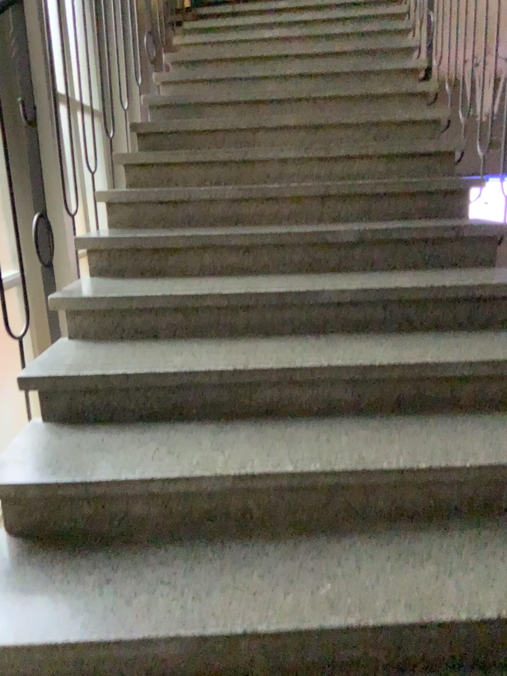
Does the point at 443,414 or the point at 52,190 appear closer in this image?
the point at 443,414

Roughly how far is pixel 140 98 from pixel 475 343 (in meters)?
2.39

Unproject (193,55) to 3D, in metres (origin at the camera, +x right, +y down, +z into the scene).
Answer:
(-0.40, -1.83, 3.70)

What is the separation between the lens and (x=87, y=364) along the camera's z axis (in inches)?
65.2

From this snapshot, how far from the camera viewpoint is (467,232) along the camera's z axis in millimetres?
2088

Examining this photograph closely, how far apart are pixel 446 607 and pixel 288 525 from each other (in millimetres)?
408

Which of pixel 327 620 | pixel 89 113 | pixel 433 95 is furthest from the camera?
pixel 433 95

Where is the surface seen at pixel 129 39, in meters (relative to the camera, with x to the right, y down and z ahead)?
(-0.67, -1.59, 3.03)

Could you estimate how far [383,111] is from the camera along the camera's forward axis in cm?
299

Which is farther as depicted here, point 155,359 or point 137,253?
point 137,253

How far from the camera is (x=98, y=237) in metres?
2.18

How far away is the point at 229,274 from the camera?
2.08 meters

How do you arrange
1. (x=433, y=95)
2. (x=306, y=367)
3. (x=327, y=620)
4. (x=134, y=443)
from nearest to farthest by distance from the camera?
(x=327, y=620) < (x=134, y=443) < (x=306, y=367) < (x=433, y=95)

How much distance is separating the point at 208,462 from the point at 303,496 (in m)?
0.25

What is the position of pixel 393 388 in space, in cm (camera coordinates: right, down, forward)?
(40, 16, 159)

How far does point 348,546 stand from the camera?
130cm

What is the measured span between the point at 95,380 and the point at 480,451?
1043mm

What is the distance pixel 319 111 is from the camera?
3.04m

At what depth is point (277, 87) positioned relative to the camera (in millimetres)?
3287

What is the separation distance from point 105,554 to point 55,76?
206 cm

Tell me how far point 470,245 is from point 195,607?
1605 mm

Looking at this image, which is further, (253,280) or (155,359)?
(253,280)

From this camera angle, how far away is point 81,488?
51.9 inches
